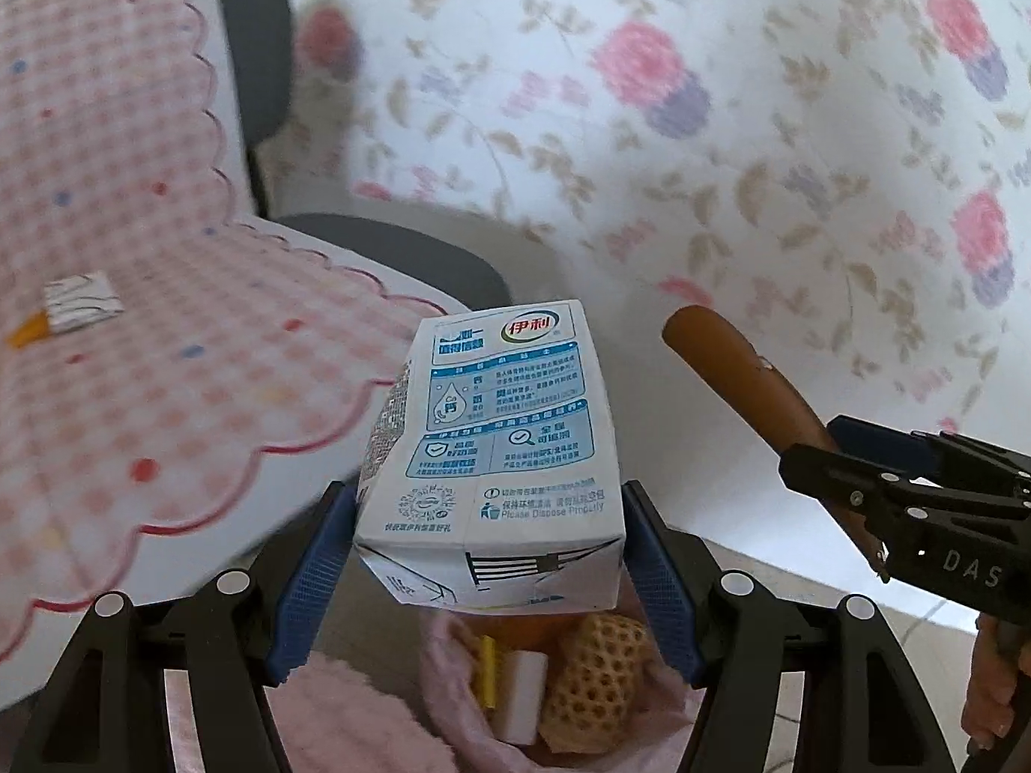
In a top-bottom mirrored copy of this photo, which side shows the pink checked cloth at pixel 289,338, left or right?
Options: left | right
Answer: left
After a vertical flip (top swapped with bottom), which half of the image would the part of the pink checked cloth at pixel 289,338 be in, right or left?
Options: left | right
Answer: left
